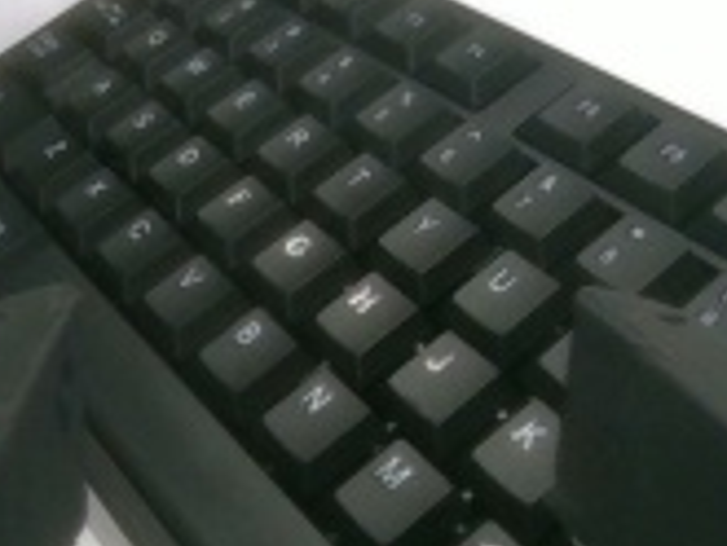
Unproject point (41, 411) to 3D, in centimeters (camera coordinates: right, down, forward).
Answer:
(-2.8, 1.2, 7.9)

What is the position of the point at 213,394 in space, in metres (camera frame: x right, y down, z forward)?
(-0.026, 0.021, 0.165)

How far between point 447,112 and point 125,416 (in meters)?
0.087

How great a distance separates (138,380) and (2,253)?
5.0cm

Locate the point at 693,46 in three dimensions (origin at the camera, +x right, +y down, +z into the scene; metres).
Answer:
(0.074, -0.052, 0.230)

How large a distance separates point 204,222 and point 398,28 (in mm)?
64

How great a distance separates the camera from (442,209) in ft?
0.582

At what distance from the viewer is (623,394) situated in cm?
9.2

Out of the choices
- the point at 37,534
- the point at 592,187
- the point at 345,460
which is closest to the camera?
the point at 37,534

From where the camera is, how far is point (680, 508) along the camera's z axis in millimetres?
84

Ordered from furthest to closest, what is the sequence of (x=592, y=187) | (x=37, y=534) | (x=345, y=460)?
(x=592, y=187) → (x=345, y=460) → (x=37, y=534)

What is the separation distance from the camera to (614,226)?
0.169 metres

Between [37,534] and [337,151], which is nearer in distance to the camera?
[37,534]

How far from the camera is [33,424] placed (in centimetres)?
7.6

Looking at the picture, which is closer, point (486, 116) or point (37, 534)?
point (37, 534)

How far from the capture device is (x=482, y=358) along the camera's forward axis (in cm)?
15.7

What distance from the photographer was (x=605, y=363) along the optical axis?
0.309 feet

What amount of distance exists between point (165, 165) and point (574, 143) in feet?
0.267

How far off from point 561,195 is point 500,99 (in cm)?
3.4

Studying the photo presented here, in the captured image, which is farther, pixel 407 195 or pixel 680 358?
pixel 407 195

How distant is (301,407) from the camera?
0.157m

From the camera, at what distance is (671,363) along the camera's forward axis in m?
0.086

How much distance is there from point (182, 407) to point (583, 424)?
0.083 metres
